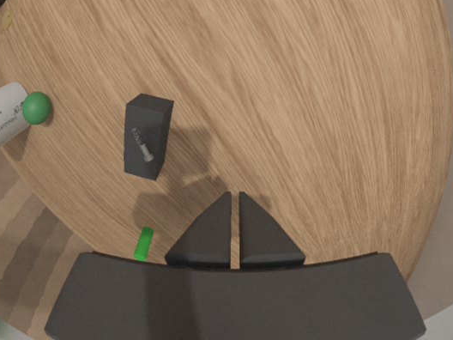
Which gripper-frame move puts the fingers right at the cylinder at pixel x=143, y=244?
It needs 5.6 in to the left, 6.7 in down and 3.2 in forward.

Do we move right or left to line up with the ball?
Left, judging by the image.

how far is pixel x=262, y=118 off the gripper centerline, left or right?
It comes to 1.1 in to the right.

Looking at the image, is the can at pixel x=7, y=121 situated on the gripper's left or right?
Confirmed: left.

Is the box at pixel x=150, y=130 on the left or right of the gripper as seen in the photo?
The answer is left.

For alignment with the bolt, how should the TCP move sideways and vertically in the tool frame?
3.4 in to the left and 0.3 in up in the gripper's frame.

How far do I need to slide sideways to line up with pixel x=141, y=254?
From here, 5.5 in to the left.

